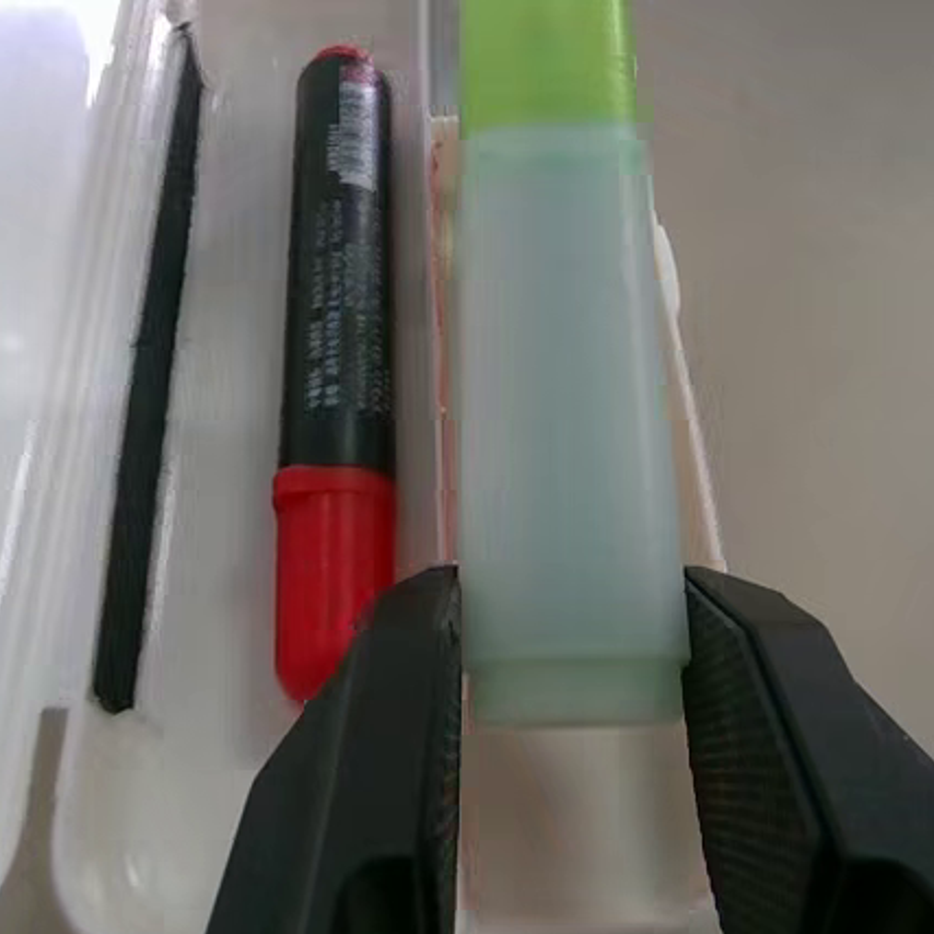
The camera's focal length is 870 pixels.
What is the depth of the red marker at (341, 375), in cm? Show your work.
Physical size ≈ 1.6 cm
Edge pixels: (285, 375), (392, 375)
Apparent size = 392 − 285 = 107 px
Depth = focal length × physical size / apparent size = 870 × 1.6 / 107 = 13.0 cm
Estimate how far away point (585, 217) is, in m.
0.108
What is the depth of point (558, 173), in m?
0.110
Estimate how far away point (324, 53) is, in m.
0.159
